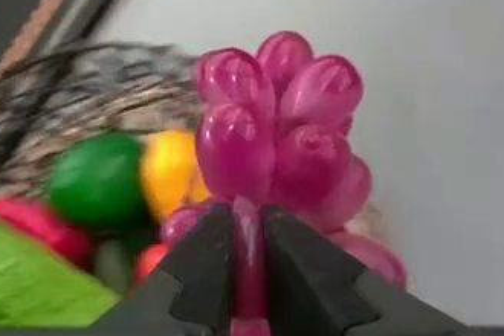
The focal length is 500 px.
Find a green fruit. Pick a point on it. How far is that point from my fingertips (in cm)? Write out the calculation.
Where the fingertips would meet: pixel (247, 225), depth ~ 11.0 cm
Green fruit: pixel (93, 182), depth ~ 33.4 cm
Forward = object depth - fingertip depth = 33.4 - 11.0 = 22.4 cm
Right of the fingertips ~ -8.3 cm
Down from the fingertips ~ 1.0 cm
Distance = sqrt(forward**2 + right**2 + down**2) = sqrt(22.4**2 + (-8.3)**2 + 1.0**2) = 23.9 cm
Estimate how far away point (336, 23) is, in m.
0.408
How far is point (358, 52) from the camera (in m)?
0.389
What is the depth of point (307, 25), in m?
0.418
